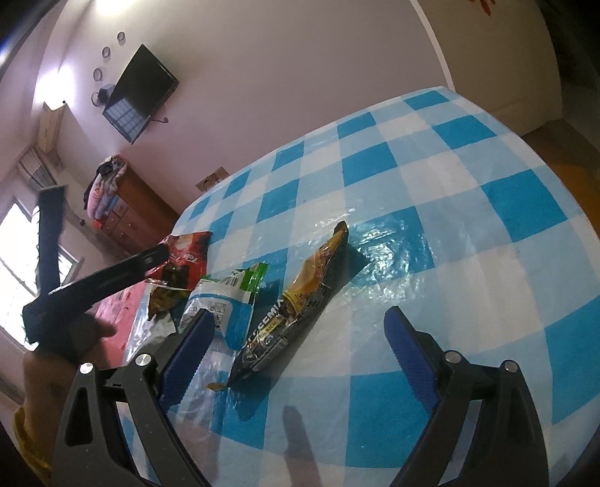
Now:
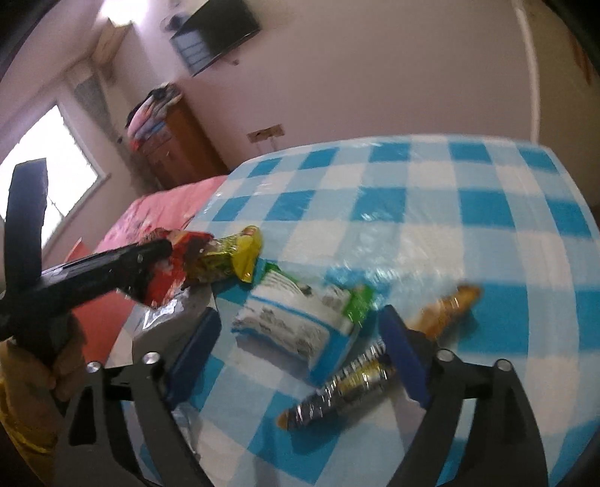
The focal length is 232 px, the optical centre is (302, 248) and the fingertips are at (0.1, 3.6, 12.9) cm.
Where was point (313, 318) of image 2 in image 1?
[217, 296]
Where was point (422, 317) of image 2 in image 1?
[303, 269]
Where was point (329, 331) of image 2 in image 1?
[230, 302]
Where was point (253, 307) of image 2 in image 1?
[187, 307]
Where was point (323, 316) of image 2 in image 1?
[223, 292]
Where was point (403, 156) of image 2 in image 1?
[298, 154]
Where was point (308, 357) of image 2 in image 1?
[220, 328]
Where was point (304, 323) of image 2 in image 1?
[211, 301]
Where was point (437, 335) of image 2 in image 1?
[321, 278]
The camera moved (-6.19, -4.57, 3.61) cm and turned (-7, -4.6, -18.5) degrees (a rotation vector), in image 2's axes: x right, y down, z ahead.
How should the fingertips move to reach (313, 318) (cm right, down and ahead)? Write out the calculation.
Same point in image 1: (217, 296)
Lens distortion: too large to triangulate
Depth by eye: about 13.2 cm
Right of the camera = (x - centre x) * depth / focal length = (313 - 302) * 13.2 / 232 = 0.6 cm
Down from the camera = (y - centre y) * depth / focal length = (318 - 248) * 13.2 / 232 = 4.0 cm
Offset = (right, down, depth) - fingertips = (0.6, 4.0, 13.2) - (0.1, 3.6, 12.9) = (0.5, 0.4, 0.3) cm
Between the fingers? yes
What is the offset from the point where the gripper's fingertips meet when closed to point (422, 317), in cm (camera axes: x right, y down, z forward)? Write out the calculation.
Same point in image 1: (303, 269)
Lens distortion: too large to triangulate
Depth by eye: about 12.5 cm
Right of the camera: about 7.5 cm
Down from the camera: about 4.3 cm
Offset = (right, down, depth) - fingertips = (7.5, 4.3, 12.5) - (0.1, 3.6, 12.9) = (7.4, 0.7, -0.4) cm
Between the fingers? no
